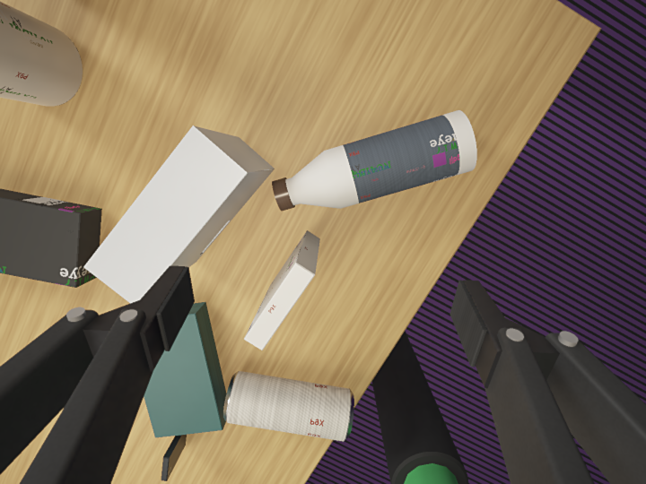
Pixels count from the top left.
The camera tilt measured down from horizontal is 78 deg.
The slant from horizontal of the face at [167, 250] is 0 deg.
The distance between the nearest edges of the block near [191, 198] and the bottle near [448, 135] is 0.8 cm.
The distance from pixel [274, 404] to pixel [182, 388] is 10.2 cm.
